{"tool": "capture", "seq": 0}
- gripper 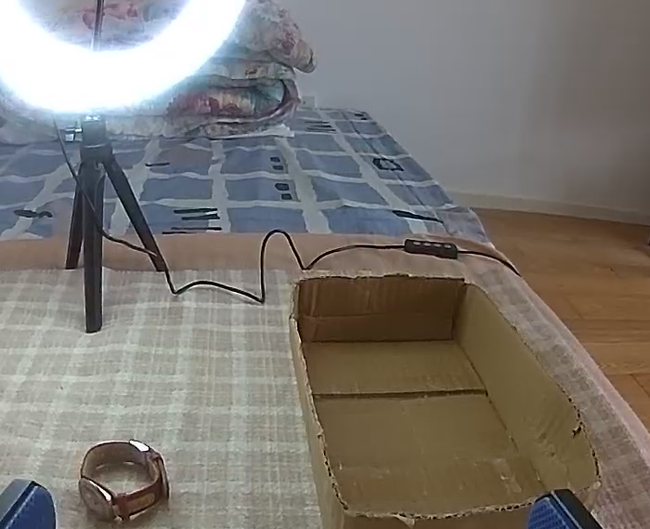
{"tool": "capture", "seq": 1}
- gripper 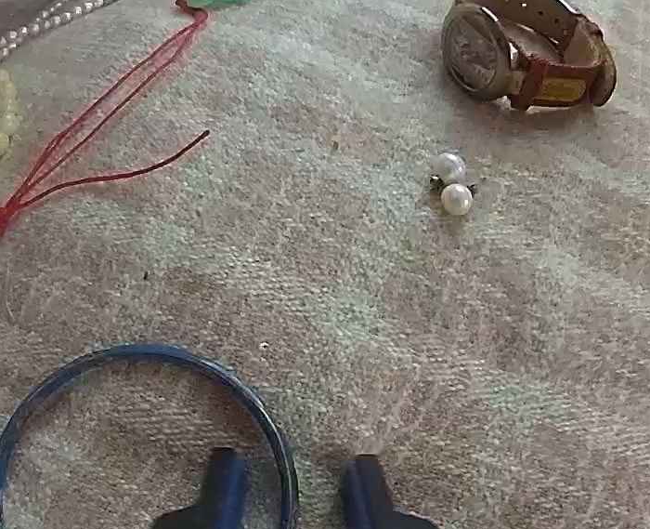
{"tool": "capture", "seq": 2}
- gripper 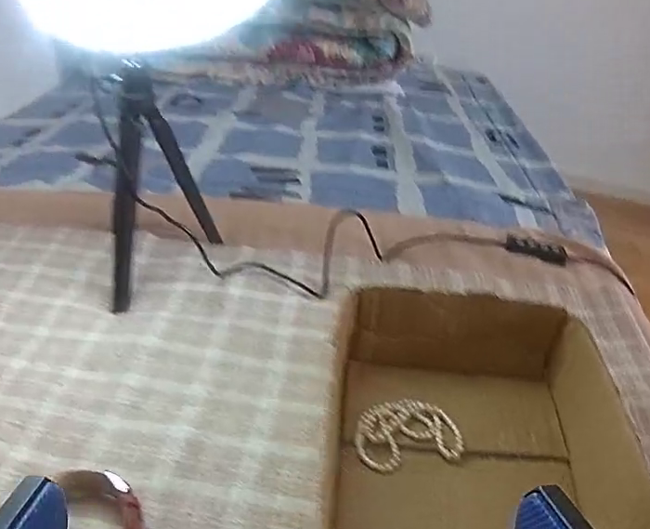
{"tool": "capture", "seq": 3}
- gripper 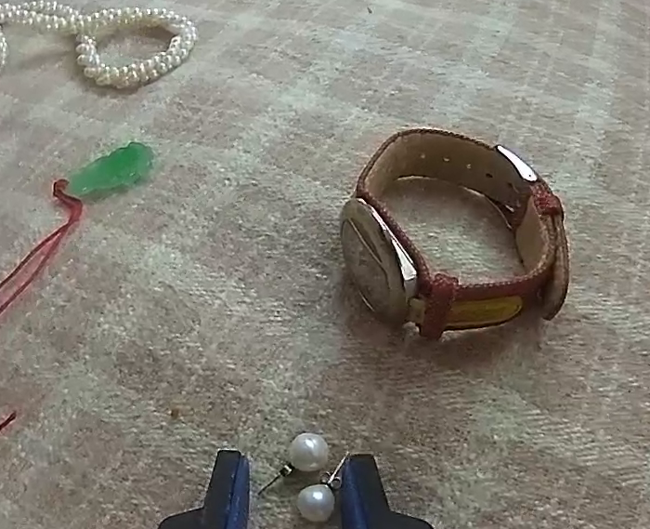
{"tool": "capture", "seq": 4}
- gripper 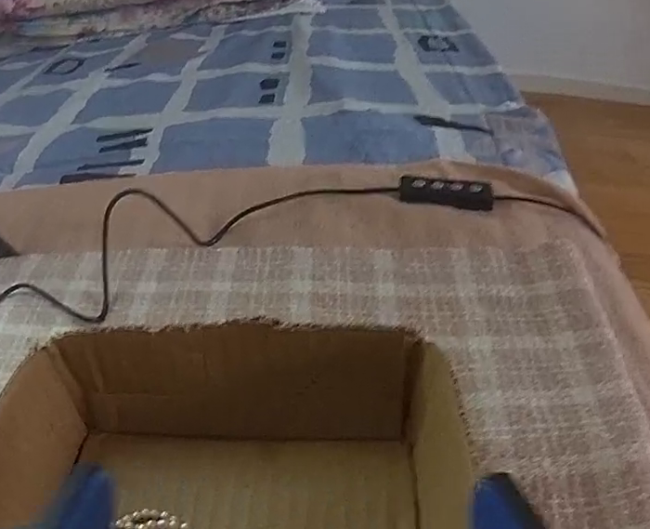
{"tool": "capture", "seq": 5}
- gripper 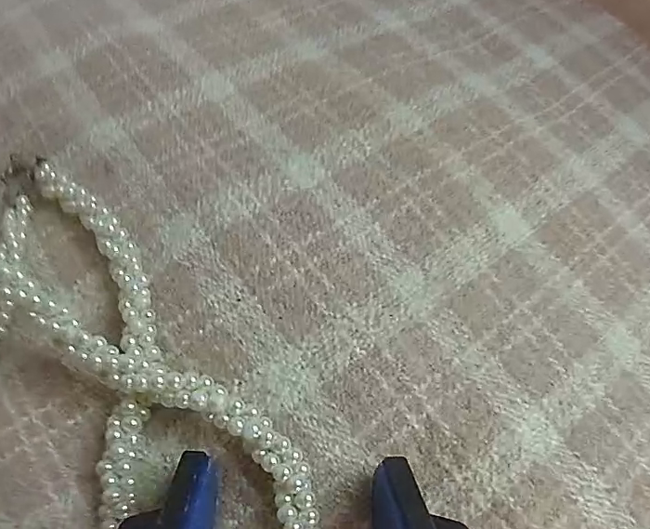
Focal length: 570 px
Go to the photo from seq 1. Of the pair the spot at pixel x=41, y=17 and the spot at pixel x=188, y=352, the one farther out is the spot at pixel x=41, y=17.
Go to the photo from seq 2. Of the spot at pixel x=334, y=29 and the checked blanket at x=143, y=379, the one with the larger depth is the spot at pixel x=334, y=29.
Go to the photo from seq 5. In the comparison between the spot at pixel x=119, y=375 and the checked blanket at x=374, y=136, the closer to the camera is the spot at pixel x=119, y=375.
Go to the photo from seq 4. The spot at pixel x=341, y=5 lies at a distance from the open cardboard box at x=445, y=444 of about 3 feet.
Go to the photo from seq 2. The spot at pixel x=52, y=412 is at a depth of 1 foot.
